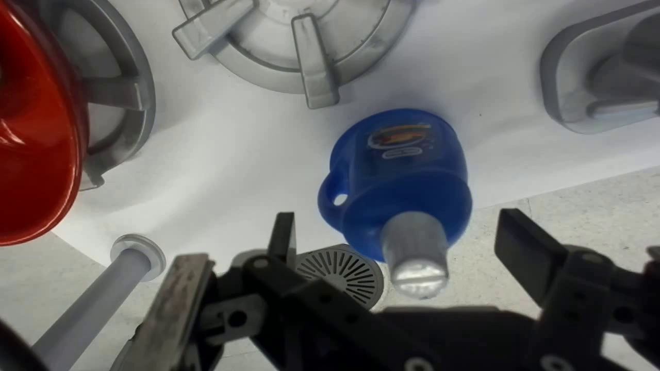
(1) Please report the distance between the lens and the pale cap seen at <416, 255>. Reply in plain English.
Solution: 122 mm from the camera.
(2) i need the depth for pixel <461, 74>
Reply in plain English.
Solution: About 209 mm from the camera.
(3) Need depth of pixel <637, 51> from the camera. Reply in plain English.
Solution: That's 110 mm.
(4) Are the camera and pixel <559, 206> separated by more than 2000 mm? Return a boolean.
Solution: false
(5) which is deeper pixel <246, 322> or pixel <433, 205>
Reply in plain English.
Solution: Pixel <433, 205>.
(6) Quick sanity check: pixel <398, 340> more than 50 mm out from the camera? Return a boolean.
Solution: true
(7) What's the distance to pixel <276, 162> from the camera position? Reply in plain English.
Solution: 249 mm from the camera.
